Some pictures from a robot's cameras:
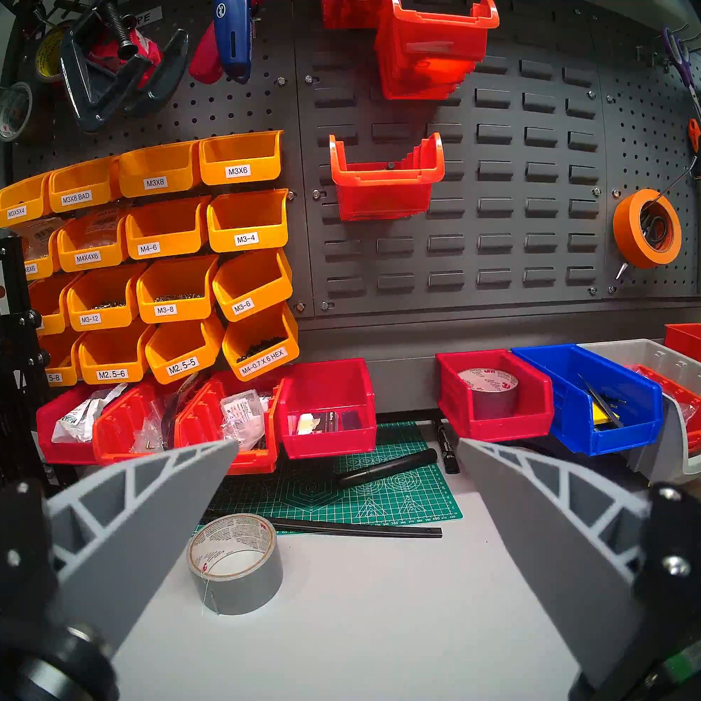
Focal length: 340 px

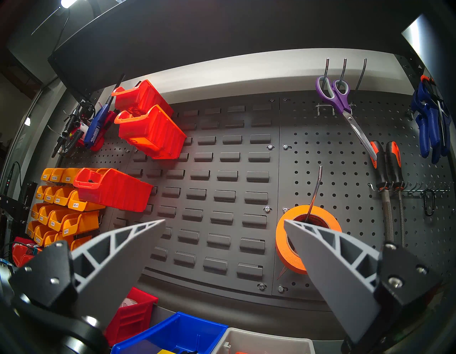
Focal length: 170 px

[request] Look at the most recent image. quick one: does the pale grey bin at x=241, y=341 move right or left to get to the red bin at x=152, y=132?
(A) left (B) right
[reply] A
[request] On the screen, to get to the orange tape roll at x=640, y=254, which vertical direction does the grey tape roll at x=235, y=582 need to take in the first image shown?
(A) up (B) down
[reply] A
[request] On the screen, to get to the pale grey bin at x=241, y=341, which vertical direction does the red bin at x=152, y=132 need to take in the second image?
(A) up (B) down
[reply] B
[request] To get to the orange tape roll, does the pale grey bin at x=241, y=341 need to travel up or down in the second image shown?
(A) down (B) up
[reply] B
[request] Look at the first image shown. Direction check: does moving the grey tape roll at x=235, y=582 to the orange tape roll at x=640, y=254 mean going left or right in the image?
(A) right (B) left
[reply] A
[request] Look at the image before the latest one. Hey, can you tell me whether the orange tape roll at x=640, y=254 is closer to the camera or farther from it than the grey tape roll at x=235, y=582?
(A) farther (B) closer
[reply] A
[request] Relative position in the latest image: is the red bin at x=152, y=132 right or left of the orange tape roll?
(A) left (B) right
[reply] A
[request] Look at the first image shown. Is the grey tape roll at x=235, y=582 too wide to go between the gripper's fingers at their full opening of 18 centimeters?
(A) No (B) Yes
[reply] A
